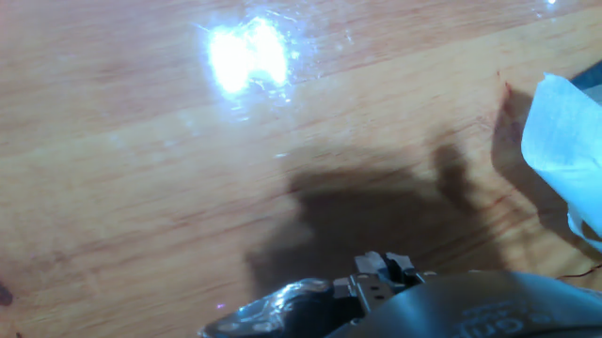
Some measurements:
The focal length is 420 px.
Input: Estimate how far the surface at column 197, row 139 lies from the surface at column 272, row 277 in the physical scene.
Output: Around 13.0 cm.
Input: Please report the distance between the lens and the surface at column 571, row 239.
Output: 36.9 cm from the camera.
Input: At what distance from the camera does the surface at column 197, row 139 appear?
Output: 33.9 cm from the camera.
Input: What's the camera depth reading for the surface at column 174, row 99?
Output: Around 33.3 cm.
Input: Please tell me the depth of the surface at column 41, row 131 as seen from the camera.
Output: Depth: 33.1 cm.
